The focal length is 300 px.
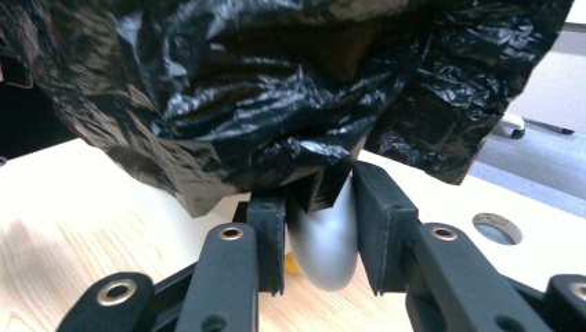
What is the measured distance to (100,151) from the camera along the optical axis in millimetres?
449

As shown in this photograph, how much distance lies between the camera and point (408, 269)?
0.075 m

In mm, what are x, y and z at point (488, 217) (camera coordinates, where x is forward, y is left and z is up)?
(347, -229, -61)

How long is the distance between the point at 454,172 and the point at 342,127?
0.063m

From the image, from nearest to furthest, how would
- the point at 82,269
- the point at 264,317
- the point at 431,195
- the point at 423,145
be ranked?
the point at 423,145 < the point at 264,317 < the point at 82,269 < the point at 431,195

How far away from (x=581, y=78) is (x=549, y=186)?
518 mm

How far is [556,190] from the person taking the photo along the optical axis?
1.307 meters

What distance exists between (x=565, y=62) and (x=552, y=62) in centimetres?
3.6

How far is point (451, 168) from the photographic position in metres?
0.112

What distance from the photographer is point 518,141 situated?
1.637m

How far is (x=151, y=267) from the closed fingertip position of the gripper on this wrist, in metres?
0.242

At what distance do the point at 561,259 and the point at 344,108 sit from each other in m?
0.361

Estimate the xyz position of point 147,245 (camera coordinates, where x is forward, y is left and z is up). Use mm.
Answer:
(306, 148, -82)

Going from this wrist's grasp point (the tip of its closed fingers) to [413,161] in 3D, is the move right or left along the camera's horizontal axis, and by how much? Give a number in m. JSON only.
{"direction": "right", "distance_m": 0.039}

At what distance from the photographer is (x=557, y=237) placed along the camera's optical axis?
1.061 feet

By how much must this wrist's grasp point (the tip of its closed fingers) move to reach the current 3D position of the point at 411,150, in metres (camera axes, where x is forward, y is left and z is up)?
(0.002, -0.037, 0.013)

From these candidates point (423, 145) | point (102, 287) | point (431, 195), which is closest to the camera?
point (102, 287)

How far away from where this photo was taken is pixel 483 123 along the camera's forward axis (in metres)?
0.098

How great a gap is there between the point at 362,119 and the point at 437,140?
4.9 cm

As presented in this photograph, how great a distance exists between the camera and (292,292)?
267 millimetres

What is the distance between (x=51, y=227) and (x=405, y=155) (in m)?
0.377

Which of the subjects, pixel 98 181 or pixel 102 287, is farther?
pixel 98 181

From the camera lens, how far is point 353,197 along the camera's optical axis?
0.315 ft

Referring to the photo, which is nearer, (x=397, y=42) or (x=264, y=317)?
(x=397, y=42)

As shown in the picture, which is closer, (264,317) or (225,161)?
(225,161)

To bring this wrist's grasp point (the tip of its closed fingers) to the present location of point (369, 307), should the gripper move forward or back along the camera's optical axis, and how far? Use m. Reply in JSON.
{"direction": "forward", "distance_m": 0.144}

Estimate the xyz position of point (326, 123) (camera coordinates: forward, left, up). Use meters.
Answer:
(0.073, -0.008, 0.010)
